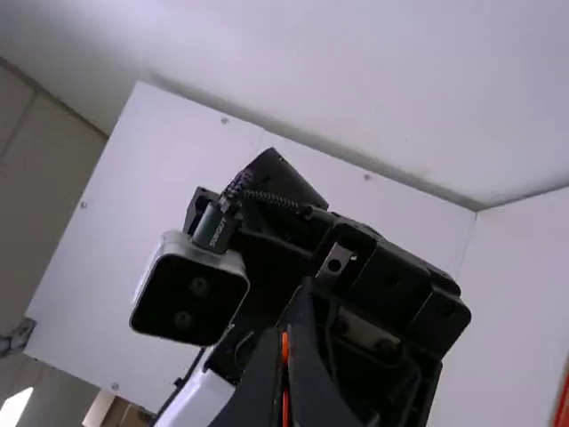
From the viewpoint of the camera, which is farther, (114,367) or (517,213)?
(114,367)

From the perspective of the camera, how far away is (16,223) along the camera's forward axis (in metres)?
1.800

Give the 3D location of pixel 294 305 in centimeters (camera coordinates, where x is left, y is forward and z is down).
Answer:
(-0.4, 14.4, 3.6)

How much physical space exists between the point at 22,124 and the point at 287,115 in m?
1.605

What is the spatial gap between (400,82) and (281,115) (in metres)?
0.360

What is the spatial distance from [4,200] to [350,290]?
6.979 ft

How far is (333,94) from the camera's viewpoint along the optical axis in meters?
0.692

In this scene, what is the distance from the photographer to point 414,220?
2.952 ft

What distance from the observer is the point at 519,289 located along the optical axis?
0.628 meters

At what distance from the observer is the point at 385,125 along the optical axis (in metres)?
0.719

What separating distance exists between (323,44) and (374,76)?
10.2 cm

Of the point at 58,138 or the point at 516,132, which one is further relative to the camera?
the point at 58,138

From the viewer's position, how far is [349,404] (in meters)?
0.134

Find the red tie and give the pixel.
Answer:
(284, 356)

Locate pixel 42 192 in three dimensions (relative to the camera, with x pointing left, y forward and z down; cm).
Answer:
(135.1, 191.6, -13.9)

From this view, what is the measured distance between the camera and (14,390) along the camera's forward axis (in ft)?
7.136

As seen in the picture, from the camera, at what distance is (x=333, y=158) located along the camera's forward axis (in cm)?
91.9

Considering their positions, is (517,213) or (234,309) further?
(517,213)
